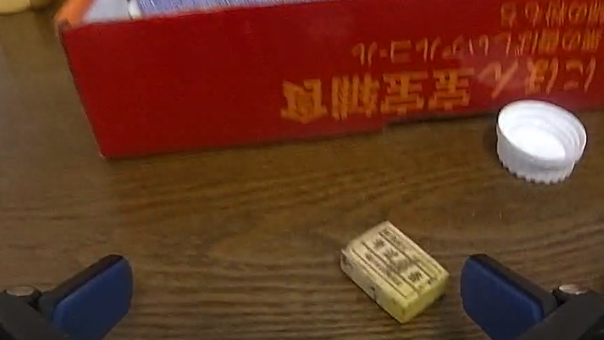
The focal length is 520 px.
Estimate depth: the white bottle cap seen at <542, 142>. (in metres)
I'd estimate 0.202 m.
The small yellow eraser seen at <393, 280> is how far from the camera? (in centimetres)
15.9 cm.
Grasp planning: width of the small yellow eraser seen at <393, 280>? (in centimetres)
Best guess: 2.4 cm.
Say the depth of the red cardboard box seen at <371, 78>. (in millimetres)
Looks like 216 mm.
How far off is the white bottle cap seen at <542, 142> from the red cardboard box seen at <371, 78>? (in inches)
Just about 3.1 in.
